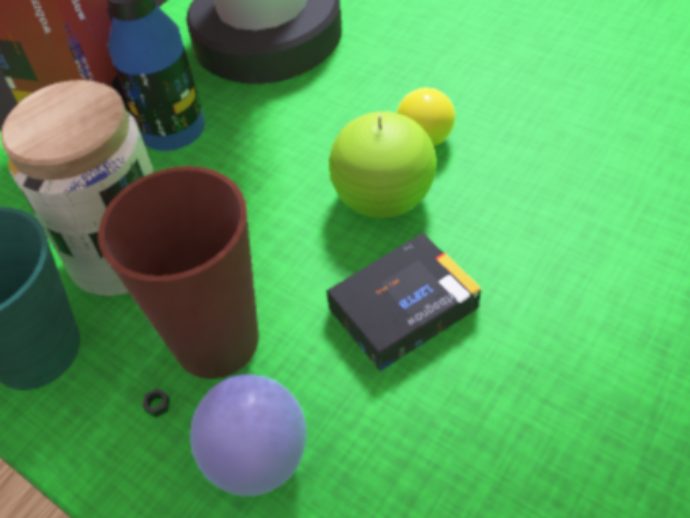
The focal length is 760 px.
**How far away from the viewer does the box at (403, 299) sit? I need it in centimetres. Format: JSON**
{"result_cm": 42.5}

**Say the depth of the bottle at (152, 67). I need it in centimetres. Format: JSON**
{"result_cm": 48.4}

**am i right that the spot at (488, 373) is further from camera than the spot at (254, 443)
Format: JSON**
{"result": true}

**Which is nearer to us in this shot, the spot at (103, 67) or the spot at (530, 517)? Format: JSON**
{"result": "spot at (530, 517)"}

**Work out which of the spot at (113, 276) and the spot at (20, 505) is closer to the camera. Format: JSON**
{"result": "spot at (113, 276)"}

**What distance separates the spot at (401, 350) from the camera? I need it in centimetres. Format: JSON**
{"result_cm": 41.9}

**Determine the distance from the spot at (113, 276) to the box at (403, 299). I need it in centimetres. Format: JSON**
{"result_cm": 17.1}

